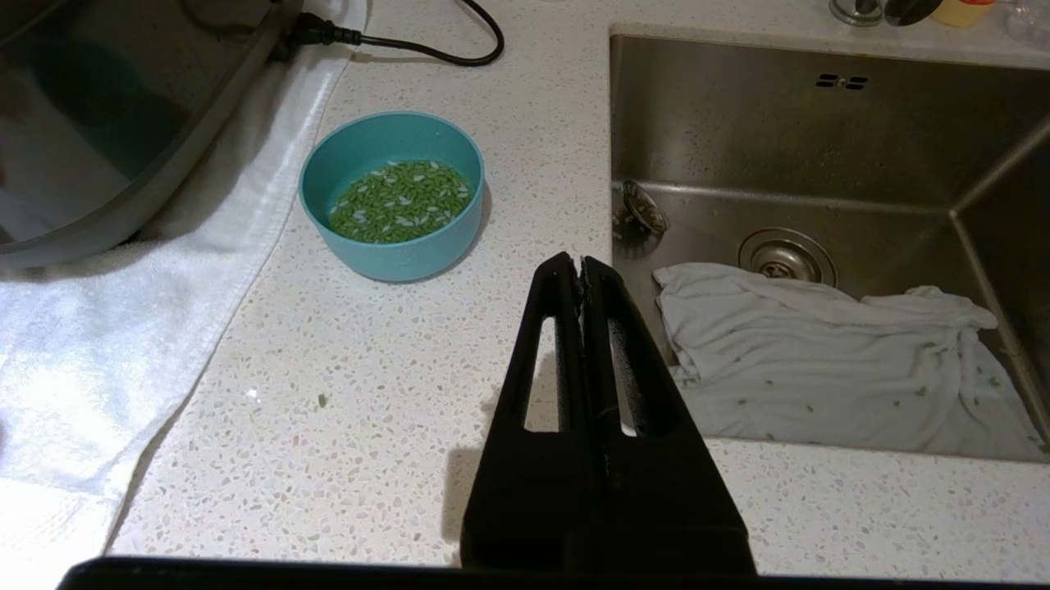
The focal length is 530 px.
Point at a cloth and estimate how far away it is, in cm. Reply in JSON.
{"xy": [836, 351], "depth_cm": 56.5}
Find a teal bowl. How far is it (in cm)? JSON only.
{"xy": [392, 195], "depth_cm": 36.5}
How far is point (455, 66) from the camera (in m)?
0.451
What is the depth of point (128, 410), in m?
0.300
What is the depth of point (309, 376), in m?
0.318
